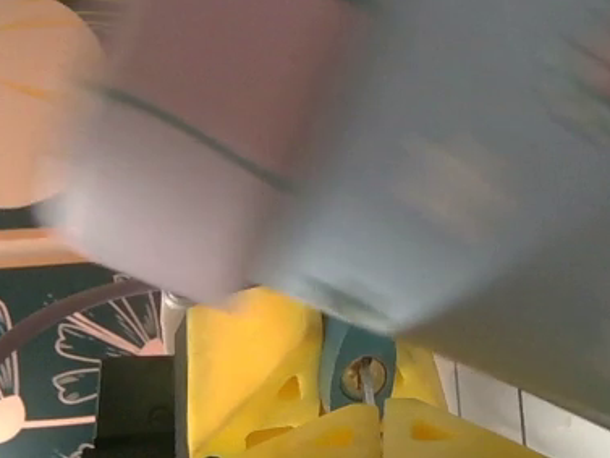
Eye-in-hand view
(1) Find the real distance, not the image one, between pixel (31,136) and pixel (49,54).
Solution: 10 cm
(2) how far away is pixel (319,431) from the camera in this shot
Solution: 8 cm
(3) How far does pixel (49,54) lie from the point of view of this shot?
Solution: 78 cm
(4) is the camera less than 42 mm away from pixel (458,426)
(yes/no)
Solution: no
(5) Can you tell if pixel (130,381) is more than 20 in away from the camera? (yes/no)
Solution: no
